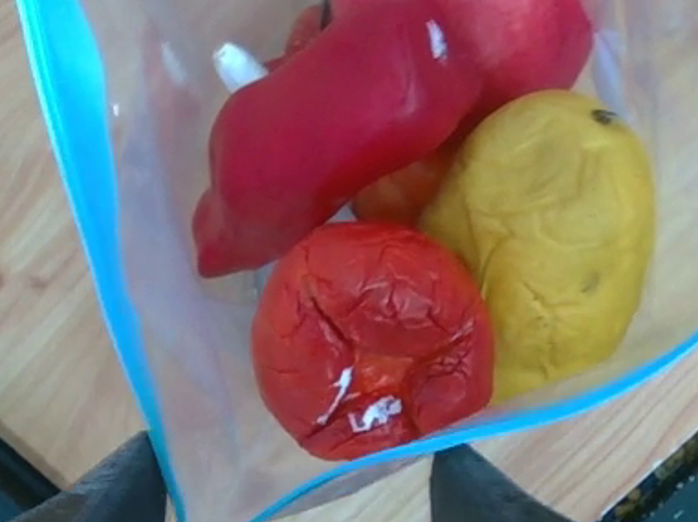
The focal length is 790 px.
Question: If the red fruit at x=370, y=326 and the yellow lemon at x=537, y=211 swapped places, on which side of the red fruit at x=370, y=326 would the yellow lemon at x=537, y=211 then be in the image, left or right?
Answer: Left

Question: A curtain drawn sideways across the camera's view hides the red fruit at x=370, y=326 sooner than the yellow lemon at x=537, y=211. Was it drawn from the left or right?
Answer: Left

